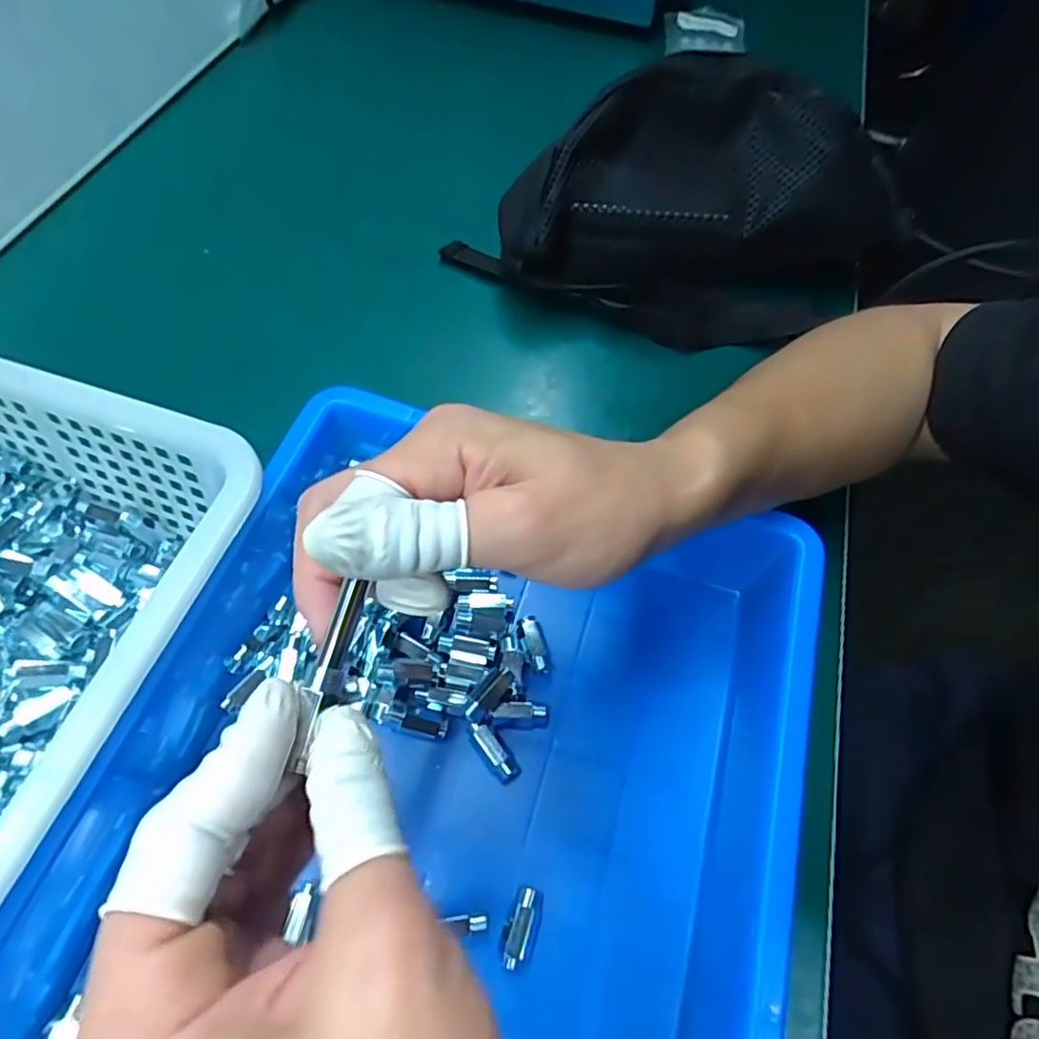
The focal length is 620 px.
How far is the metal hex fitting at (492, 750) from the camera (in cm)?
27.5
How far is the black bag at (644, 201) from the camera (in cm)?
39.8
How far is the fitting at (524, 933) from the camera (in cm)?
24.3
